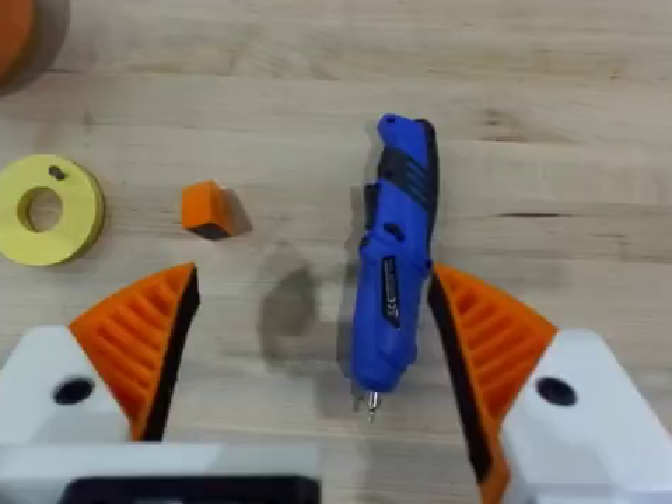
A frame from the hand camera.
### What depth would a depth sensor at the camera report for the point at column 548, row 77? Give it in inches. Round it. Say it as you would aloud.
seventeen inches

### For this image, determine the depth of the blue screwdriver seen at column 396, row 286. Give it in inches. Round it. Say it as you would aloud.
fifteen inches

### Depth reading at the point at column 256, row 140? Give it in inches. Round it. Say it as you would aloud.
seventeen inches

